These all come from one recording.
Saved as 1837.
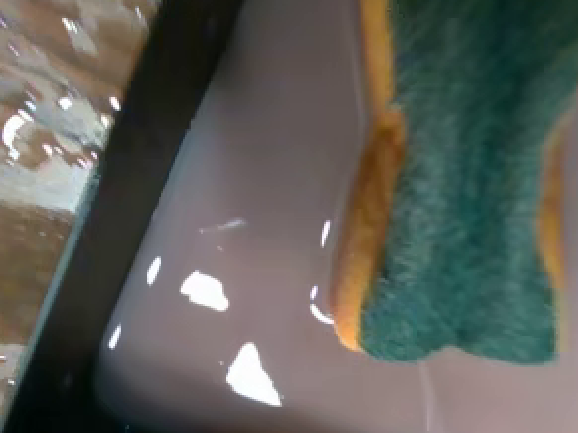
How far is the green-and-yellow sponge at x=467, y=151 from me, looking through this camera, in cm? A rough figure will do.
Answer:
13 centimeters
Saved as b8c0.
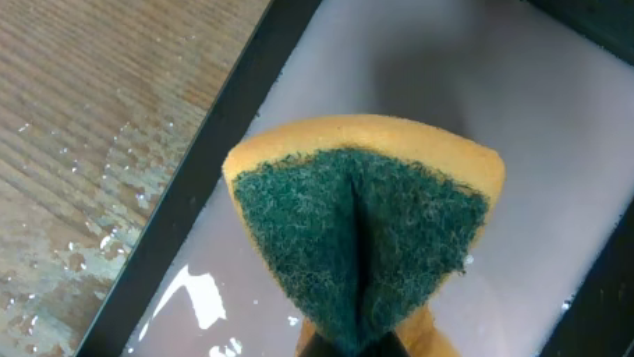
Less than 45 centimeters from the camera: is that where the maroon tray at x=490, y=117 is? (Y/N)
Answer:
Y
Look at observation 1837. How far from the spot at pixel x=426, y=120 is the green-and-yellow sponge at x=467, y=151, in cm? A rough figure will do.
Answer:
1 centimeter
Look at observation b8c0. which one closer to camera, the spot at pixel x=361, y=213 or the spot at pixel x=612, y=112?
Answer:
the spot at pixel x=361, y=213
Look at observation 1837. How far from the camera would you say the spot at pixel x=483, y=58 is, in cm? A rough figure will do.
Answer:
12 centimeters
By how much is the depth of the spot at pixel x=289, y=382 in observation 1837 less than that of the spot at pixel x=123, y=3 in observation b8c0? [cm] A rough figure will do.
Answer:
4 centimeters
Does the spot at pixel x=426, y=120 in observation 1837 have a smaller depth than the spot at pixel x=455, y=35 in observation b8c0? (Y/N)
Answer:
Y
